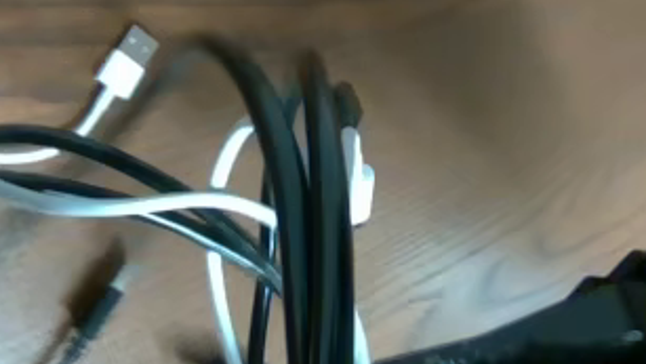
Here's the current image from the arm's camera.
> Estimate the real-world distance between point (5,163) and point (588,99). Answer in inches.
I'd say 18.3 inches.
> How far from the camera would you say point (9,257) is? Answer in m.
Around 0.244 meters.
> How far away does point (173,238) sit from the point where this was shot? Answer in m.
Approximately 0.293 meters.
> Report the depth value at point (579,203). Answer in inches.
Maybe 22.9 inches.
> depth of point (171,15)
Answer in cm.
It's 27.4 centimeters away.
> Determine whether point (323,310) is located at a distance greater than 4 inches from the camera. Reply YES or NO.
NO.
